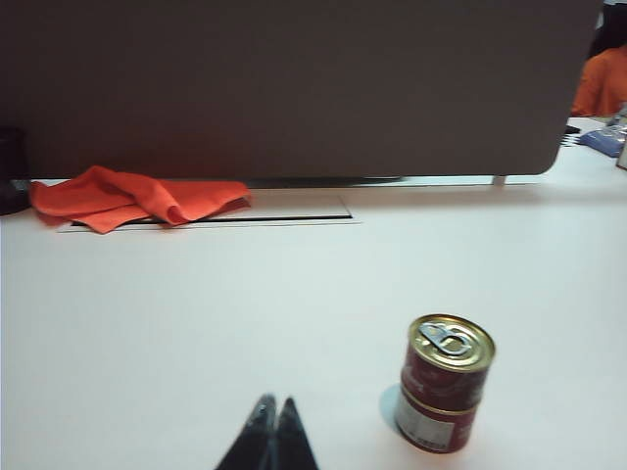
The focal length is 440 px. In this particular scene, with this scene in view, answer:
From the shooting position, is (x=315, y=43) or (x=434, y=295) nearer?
(x=434, y=295)

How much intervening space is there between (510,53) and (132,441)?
28.49 inches

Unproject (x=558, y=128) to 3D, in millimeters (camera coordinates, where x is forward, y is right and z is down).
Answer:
(786, 417, -189)

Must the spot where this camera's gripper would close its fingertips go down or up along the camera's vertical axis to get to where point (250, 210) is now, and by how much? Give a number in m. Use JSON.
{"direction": "up", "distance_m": 0.077}

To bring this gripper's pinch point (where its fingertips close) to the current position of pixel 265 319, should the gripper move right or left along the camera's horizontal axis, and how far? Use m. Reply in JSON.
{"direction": "left", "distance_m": 0.044}

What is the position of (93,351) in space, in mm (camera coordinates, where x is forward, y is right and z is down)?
(366, -187, 94)

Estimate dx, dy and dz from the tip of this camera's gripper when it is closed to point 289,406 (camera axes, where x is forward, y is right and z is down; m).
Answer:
(0.228, -0.014, 0.086)

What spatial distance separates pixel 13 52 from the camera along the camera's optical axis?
0.57m

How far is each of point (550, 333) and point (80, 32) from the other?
65.3 cm

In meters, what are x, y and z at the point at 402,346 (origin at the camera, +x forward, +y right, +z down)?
(0.391, 0.070, 0.097)

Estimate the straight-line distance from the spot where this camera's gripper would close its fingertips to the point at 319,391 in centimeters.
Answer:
25.5

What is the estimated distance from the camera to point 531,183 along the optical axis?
84.9 cm

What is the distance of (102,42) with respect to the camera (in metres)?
0.59

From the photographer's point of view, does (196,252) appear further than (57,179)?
No

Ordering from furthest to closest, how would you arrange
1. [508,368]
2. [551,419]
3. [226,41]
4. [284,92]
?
[284,92]
[226,41]
[508,368]
[551,419]

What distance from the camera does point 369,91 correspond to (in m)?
0.69

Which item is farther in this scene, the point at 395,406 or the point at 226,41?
the point at 226,41

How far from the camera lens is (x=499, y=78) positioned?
28.32 inches

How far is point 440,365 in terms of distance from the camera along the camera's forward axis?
0.867ft

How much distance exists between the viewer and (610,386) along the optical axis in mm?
359

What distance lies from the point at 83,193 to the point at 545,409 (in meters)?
0.63

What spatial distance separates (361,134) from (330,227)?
0.629 ft

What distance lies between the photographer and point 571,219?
69.1 cm

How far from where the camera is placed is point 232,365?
35.7cm

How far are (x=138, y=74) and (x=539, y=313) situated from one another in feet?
1.91

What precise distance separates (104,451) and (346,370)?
0.18 metres

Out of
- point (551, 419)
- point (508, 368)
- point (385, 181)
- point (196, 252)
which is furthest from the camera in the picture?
point (385, 181)
